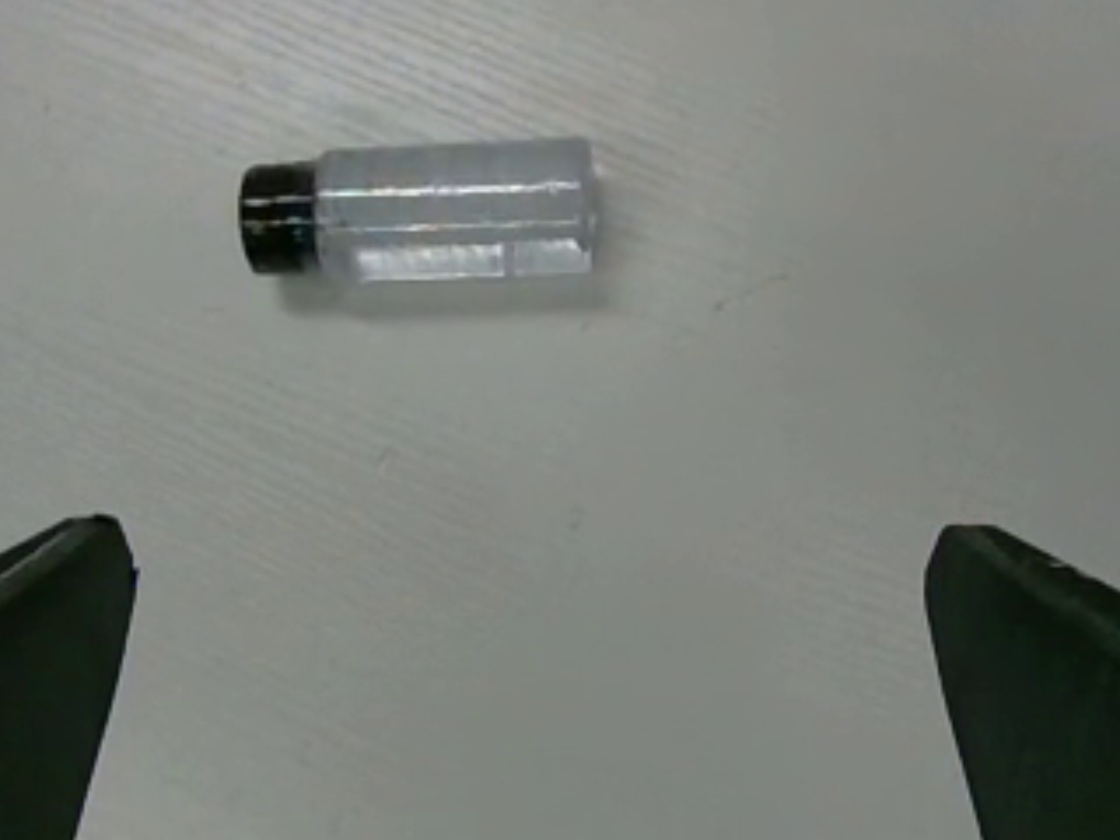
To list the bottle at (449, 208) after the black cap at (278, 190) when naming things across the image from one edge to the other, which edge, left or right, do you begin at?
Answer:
left
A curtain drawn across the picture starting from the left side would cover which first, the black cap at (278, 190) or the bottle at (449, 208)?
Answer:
the black cap
